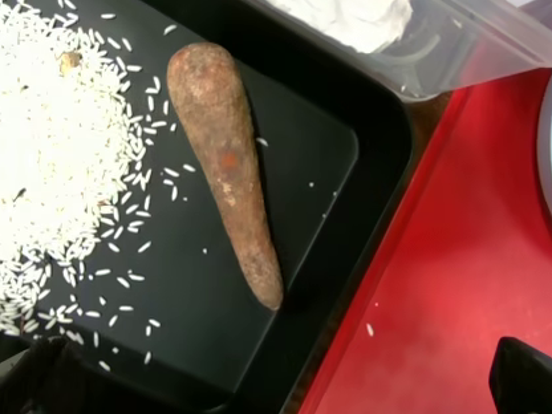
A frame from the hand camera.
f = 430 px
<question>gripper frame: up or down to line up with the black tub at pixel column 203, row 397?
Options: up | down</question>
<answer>down</answer>
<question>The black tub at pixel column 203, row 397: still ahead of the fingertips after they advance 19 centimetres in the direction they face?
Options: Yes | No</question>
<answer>No</answer>
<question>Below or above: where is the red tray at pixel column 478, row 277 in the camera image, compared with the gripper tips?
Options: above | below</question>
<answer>above</answer>
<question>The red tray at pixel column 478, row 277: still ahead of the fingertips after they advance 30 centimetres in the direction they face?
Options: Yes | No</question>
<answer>No</answer>
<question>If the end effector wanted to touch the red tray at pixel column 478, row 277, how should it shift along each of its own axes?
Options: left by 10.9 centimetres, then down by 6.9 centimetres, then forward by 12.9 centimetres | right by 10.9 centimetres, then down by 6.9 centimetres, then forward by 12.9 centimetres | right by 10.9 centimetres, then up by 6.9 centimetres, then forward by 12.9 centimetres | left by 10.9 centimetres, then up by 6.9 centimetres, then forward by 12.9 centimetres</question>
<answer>right by 10.9 centimetres, then down by 6.9 centimetres, then forward by 12.9 centimetres</answer>
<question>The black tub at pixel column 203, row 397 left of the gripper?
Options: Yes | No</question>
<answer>Yes</answer>
